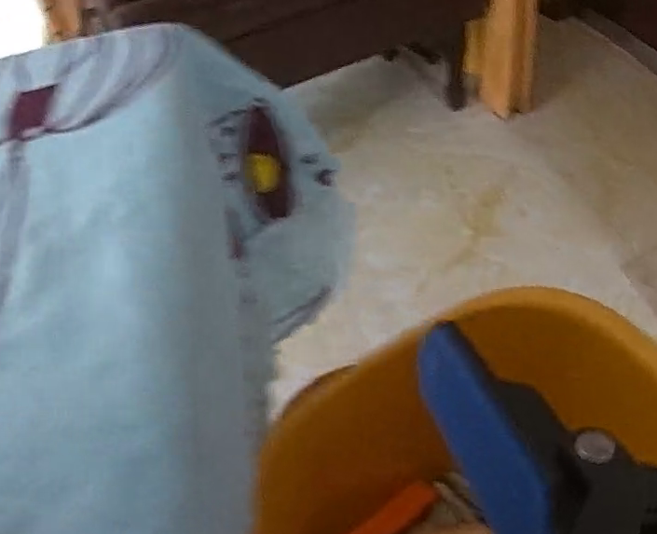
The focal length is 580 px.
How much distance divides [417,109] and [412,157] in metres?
0.18

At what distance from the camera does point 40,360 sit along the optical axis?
155 mm

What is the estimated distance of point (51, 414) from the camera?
14.4 centimetres

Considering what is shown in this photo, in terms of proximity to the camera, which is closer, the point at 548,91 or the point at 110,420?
the point at 110,420

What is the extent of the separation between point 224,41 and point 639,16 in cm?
130.4

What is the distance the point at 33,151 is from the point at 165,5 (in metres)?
0.80

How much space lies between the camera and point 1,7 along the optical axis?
4.067ft

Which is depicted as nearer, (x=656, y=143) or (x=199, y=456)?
(x=199, y=456)

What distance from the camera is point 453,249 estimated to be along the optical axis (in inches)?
44.84

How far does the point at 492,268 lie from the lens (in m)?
1.10

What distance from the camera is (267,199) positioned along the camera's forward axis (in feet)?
1.30

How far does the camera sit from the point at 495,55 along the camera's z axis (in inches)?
50.47

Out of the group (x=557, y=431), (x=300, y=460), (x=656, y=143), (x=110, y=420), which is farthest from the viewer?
(x=656, y=143)

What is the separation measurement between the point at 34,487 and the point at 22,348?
0.05 m

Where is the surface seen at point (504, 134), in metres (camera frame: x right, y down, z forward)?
(0.442, -0.306, 1.344)

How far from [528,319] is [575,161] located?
1.12 metres

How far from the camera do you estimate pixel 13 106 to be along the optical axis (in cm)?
24.4

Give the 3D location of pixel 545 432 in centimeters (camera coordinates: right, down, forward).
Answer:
(3.6, 2.8, 8.7)

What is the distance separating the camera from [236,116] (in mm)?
349

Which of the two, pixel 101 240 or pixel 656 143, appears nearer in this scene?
pixel 101 240

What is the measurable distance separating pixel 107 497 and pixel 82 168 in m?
0.14

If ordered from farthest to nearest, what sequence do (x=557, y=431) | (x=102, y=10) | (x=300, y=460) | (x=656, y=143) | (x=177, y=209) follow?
(x=656, y=143), (x=102, y=10), (x=300, y=460), (x=177, y=209), (x=557, y=431)

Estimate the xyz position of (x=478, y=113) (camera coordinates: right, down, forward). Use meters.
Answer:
(0.394, -0.374, 1.399)
